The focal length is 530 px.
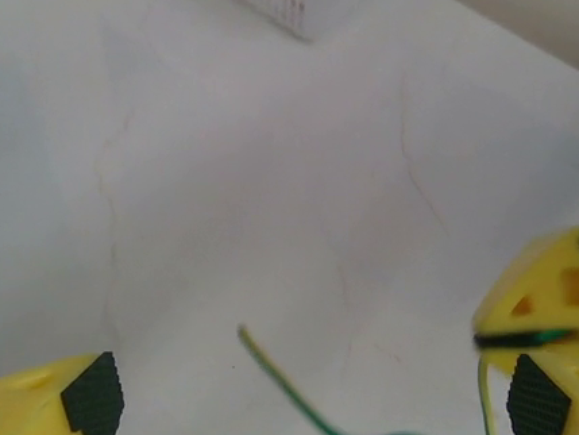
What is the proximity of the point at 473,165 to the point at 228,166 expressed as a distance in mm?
225

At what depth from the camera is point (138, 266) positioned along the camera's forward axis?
376mm

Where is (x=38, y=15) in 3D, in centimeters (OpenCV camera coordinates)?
(-23.7, -19.1, 49.4)

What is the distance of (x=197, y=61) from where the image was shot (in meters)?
0.495

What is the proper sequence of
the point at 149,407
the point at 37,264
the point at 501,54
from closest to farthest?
1. the point at 149,407
2. the point at 37,264
3. the point at 501,54

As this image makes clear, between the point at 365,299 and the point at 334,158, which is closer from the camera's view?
the point at 365,299

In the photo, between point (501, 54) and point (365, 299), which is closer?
point (365, 299)

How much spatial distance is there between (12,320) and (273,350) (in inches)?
6.54

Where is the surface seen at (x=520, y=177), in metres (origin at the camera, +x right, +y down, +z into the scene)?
(0.216, -0.037, 0.486)

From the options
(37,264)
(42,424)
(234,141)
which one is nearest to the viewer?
(42,424)

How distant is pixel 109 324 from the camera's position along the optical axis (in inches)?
13.82

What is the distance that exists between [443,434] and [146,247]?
23.7 centimetres

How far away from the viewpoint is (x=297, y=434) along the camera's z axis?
13.18 inches

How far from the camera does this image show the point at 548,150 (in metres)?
0.513

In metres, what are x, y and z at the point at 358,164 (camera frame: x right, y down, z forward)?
(0.060, -0.047, 0.462)

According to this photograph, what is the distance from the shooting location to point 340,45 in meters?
0.546

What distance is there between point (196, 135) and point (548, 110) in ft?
1.219

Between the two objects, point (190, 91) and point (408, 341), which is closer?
point (408, 341)

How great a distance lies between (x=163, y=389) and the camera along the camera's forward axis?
0.336m

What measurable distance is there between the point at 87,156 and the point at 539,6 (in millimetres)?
550

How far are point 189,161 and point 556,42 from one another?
0.496 m

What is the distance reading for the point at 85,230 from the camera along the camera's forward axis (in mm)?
384

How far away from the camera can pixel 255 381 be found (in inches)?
13.68
